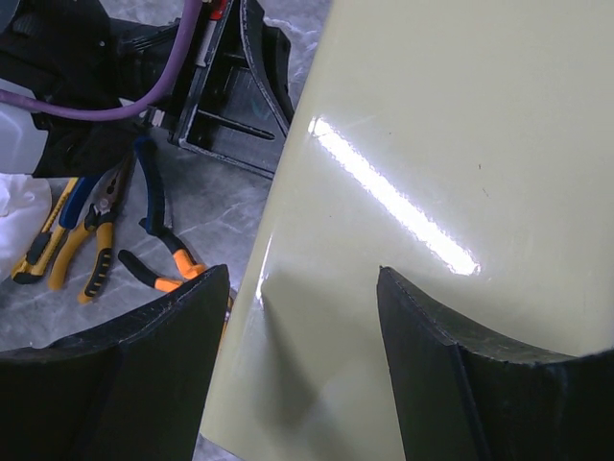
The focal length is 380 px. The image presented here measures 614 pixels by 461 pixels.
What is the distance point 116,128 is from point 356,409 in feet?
0.871

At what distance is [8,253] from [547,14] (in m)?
0.492

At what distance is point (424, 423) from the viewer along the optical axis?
8.5 centimetres

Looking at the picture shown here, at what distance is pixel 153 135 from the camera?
1.321ft

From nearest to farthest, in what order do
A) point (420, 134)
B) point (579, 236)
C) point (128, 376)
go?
1. point (128, 376)
2. point (579, 236)
3. point (420, 134)

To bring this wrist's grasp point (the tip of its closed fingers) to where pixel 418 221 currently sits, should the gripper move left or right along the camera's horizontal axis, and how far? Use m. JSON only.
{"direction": "right", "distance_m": 0.047}

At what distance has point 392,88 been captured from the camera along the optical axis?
6.58 inches

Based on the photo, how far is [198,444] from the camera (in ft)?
1.141

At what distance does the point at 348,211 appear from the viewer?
0.534 ft

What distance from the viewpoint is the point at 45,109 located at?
0.233 metres

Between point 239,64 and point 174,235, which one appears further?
point 174,235

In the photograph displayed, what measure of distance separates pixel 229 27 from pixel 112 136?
0.443 ft

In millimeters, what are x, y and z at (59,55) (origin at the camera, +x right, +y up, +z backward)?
(-150, 102, -219)

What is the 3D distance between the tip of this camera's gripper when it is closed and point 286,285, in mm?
19

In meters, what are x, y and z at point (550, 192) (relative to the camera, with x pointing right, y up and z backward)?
(0.088, 0.013, -0.140)

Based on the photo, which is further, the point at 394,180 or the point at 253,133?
the point at 253,133

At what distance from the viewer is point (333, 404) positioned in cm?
14.9

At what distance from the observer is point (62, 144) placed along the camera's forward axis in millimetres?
268

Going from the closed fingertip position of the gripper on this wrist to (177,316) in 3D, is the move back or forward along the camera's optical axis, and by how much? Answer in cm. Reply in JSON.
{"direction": "back", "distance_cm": 5.4}

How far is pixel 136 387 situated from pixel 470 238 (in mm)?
122

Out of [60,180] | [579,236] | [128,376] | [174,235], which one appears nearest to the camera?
[128,376]

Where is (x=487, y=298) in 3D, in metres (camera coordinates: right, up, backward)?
(0.064, -0.026, -0.140)

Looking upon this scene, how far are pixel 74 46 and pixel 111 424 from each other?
240mm

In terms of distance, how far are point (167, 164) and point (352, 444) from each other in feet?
1.110

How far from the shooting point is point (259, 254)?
17.3 centimetres

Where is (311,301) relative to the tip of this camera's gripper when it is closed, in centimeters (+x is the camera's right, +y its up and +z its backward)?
(0.4, -1.2, -1.1)
